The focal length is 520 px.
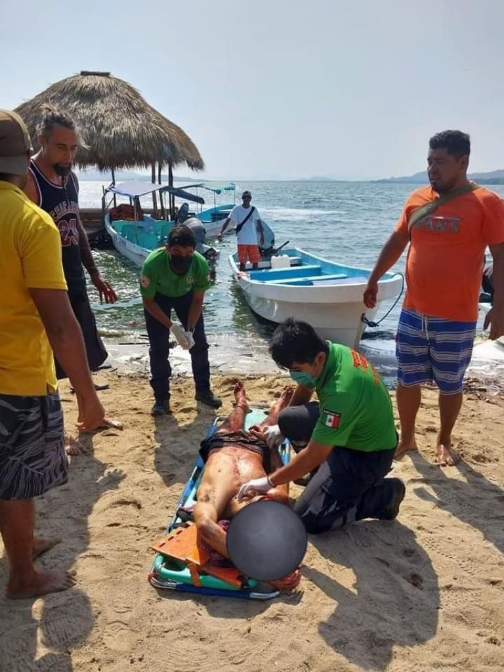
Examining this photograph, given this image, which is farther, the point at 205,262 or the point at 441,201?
the point at 205,262

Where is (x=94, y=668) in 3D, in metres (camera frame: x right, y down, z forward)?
(-0.65, 1.37, 2.16)

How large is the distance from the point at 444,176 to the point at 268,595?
275 centimetres

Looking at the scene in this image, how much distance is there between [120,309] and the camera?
33.7ft

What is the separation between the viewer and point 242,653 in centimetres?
223

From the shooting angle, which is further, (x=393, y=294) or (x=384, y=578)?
(x=393, y=294)

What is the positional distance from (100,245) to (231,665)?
17837mm

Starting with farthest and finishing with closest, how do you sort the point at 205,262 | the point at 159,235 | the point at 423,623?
the point at 159,235
the point at 205,262
the point at 423,623

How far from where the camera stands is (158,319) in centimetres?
466

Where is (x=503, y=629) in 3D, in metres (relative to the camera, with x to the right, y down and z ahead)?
(1.14, 1.34, 2.39)

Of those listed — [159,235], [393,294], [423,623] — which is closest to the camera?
[423,623]

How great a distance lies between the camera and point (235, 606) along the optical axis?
2512mm

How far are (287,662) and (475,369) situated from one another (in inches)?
211

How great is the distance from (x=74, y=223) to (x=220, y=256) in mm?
14775

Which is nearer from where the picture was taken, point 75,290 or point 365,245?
point 75,290

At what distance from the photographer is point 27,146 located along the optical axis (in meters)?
2.04

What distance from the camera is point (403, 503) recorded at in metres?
3.41

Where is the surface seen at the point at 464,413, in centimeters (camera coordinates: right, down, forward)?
(200, 73, 495)

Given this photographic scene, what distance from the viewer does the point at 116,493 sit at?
3.50 meters

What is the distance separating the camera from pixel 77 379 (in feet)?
7.00

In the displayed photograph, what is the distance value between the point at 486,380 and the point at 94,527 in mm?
4926

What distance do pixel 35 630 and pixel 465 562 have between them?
2.19 meters

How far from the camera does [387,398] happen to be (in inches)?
118
